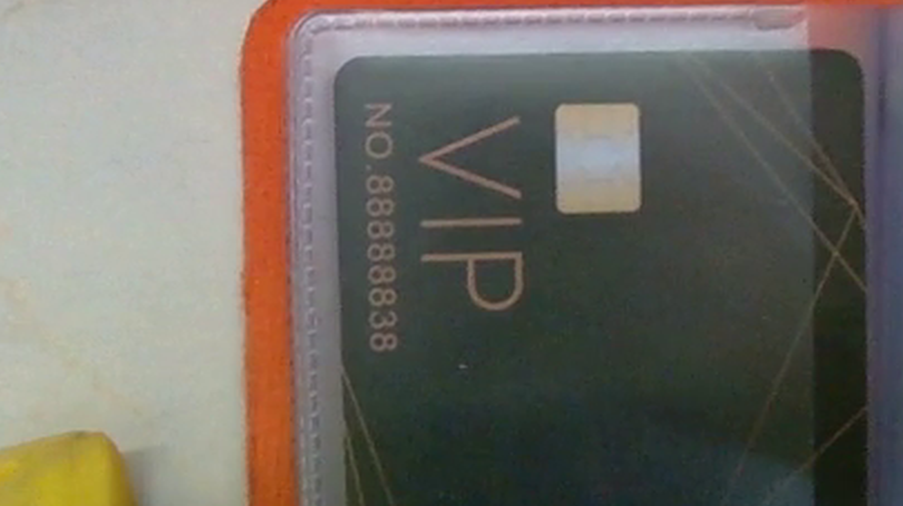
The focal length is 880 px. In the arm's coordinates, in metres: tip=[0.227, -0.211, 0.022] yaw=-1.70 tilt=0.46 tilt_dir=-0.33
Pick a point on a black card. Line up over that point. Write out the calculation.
Black card: pixel (605, 250)
Going straight down, the gripper lands at: (562, 468)
Gap right in the image ~ 0.005 m
Gap up in the image ~ 0.024 m
Image right, in the arm's axes = (cos(yaw), sin(yaw)) = (cos(-1.70), sin(-1.70)) = (-0.129, -0.992)
Image up, in the arm's axes = (-sin(yaw), cos(yaw)) = (0.992, -0.129)
Move = gap right * image right + gap up * image up = 0.005 * (-0.129, -0.992) + 0.024 * (0.992, -0.129) = (0.023, -0.008) m
Goal = tip + move = (0.227, -0.211) + (0.023, -0.008) = (0.250, -0.219) m
Distance to move = sqrt(0.023**2 + (-0.008)**2) = 0.024 m
Lined up already (within 0.02 m)? 0.024 >= 0.02, so no
